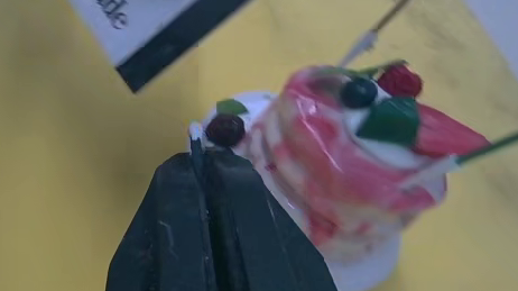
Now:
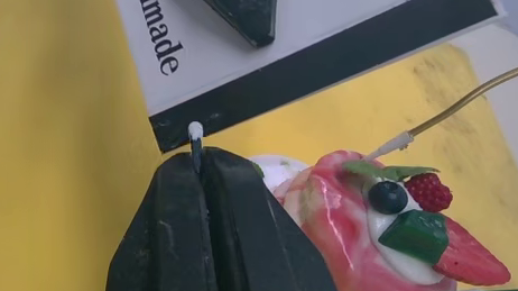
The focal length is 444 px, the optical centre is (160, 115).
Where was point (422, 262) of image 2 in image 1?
[401, 146]
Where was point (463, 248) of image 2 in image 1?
[442, 129]
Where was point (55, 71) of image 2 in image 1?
[26, 47]
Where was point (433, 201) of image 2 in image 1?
[402, 88]
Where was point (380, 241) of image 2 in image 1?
[358, 135]
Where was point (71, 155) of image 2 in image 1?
[53, 119]
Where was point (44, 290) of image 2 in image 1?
[44, 243]
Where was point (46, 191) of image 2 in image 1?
[33, 154]
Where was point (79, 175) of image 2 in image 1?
[63, 136]
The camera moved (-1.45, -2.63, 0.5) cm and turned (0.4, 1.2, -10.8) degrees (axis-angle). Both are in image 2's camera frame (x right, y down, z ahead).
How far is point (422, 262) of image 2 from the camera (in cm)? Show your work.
Match in image 1: (401, 146)
Lens distortion: small
Corrected for the turn = (401, 146) rotated by (-0.4, -1.2, 10.8) degrees = (379, 192)
Shift in y = 192 - 262 = -70 px
Pixels from centre = 192 - 115 = 77 px
Depth = (focal length · move down - pixels from centre · move ahead) / shift = (444 · (-2.63) - 77 · 0.5) / (-70) = (-1167.72 - 38.5) / (-70) = -1206.22 / (-70) = 17.2 cm
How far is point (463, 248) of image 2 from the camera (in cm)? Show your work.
Match in image 1: (442, 129)
Lens distortion: too large to triangulate
Depth ≈ 17.6 cm
